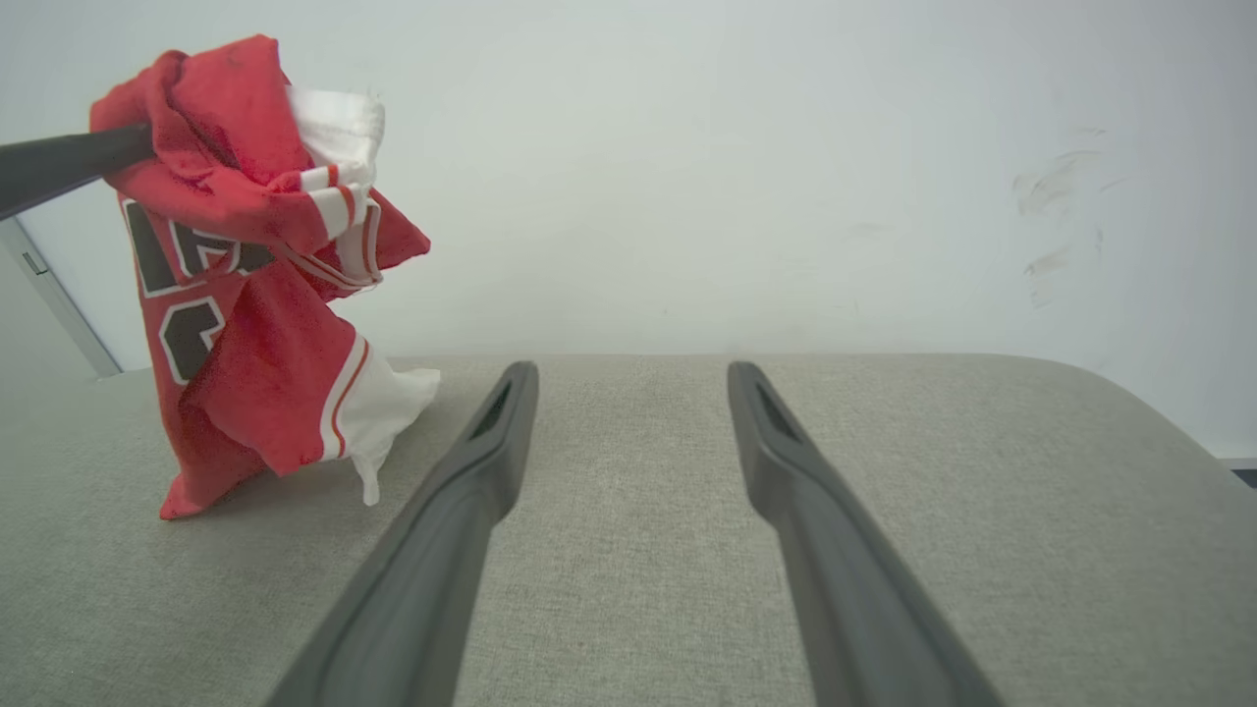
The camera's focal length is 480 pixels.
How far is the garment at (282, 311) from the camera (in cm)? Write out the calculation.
Real size: about 20.7 cm
Endpoints: (234, 43), (309, 462)
Apparent size = sqrt((309 - 234)^2 + (462 - 43)^2) = 426 px
Distance from the camera = focal length * real size / apparent size = 480 * 20.7 / 426 = 23.3 cm
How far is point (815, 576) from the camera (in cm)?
6.6
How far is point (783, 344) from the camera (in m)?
0.627
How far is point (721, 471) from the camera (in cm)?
31.1
